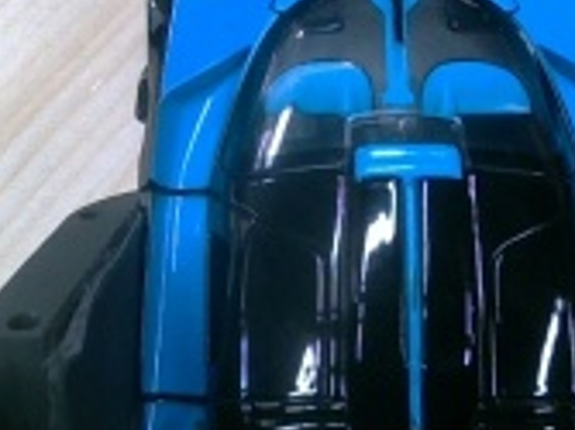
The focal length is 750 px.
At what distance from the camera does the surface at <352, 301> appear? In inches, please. around 3 in
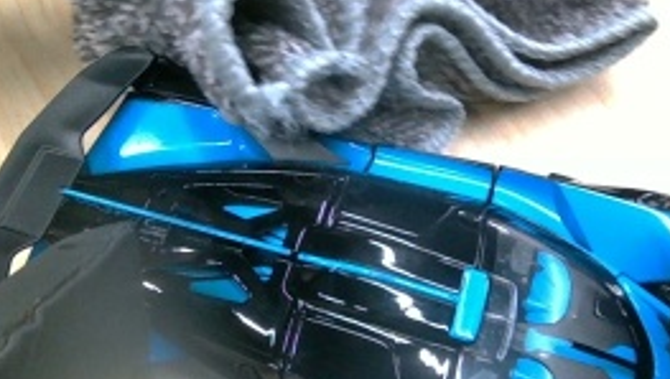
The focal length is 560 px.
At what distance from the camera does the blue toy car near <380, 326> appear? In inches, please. around 3 in
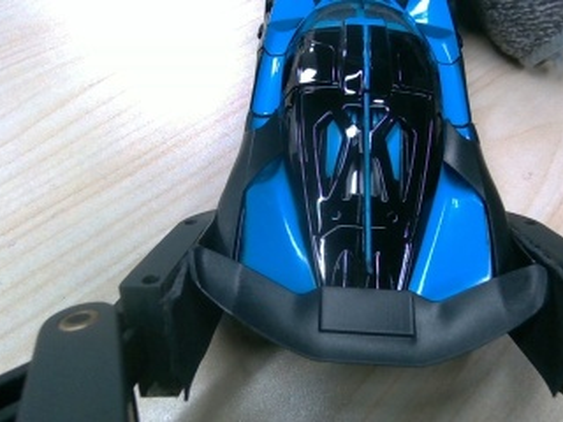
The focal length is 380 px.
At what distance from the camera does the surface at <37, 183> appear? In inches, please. around 5 in
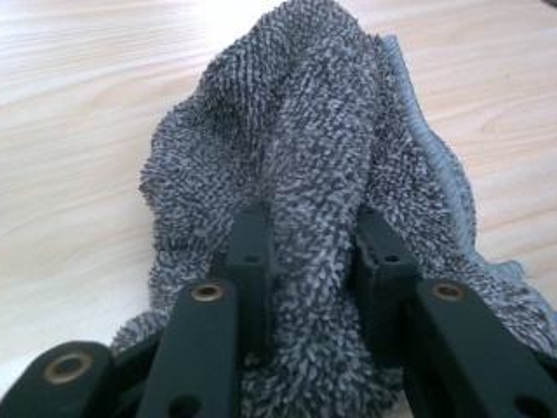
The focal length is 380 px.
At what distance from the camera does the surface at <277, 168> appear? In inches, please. around 4 in
